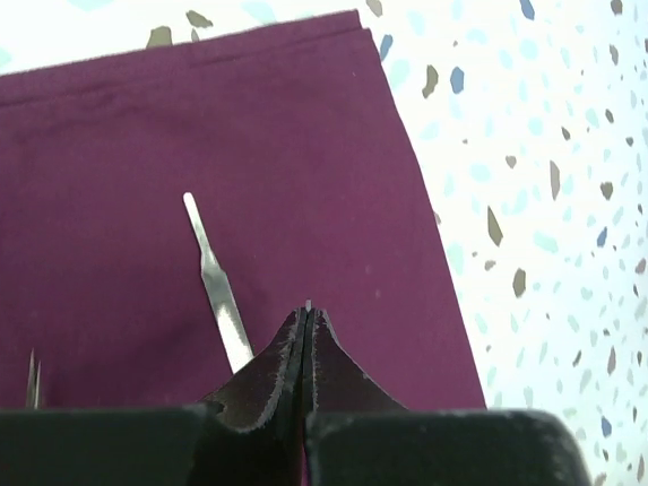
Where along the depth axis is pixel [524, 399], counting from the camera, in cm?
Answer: 29.2 cm
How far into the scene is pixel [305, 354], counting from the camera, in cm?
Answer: 10.2 cm
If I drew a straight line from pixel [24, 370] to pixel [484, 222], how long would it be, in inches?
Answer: 9.3 in
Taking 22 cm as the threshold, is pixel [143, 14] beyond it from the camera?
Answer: No
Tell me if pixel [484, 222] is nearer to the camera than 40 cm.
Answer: Yes
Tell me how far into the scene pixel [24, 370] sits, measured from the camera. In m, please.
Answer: 0.145 m
